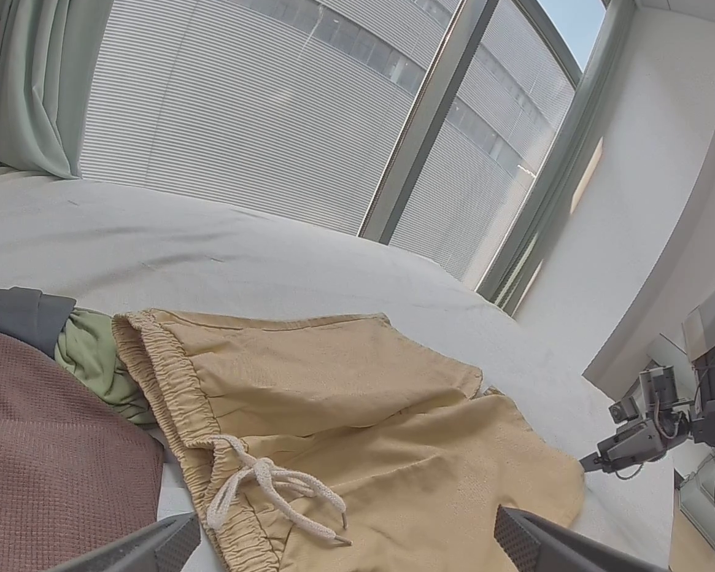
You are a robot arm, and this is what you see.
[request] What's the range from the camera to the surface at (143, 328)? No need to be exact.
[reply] Around 214 mm
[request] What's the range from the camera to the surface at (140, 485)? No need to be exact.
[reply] Around 147 mm
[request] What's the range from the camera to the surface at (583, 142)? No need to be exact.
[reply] Around 1802 mm
